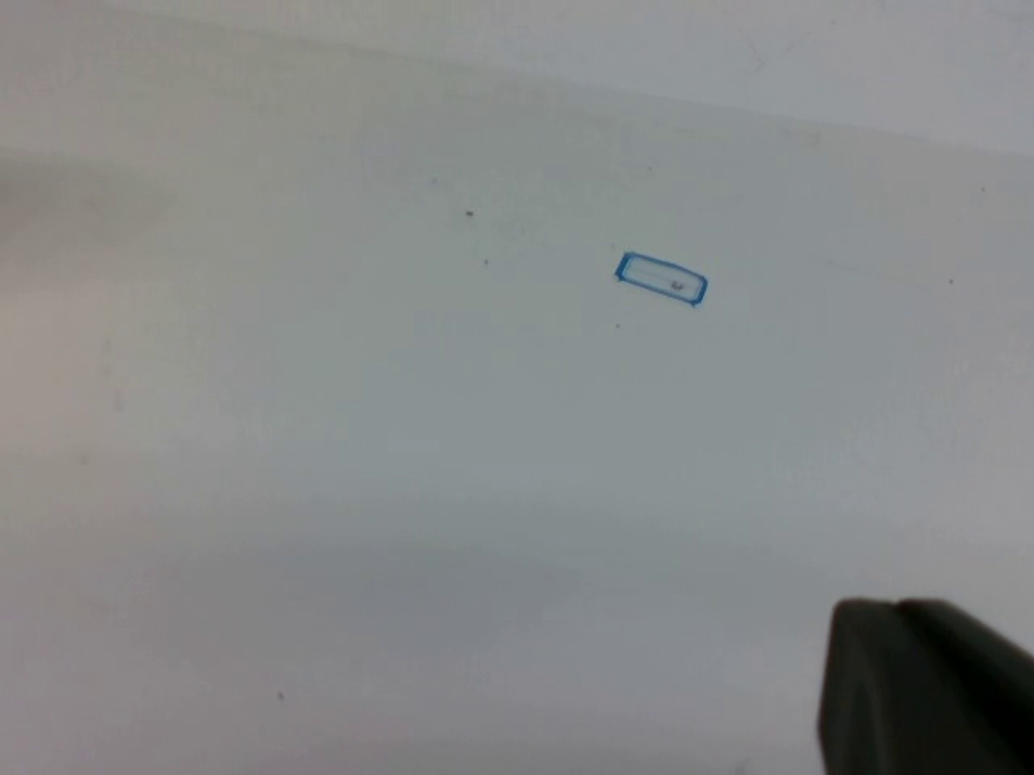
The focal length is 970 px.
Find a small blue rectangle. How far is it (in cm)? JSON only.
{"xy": [666, 278], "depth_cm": 41.6}
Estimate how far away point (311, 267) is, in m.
0.377
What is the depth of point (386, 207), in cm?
41.5
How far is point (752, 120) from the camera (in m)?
0.542
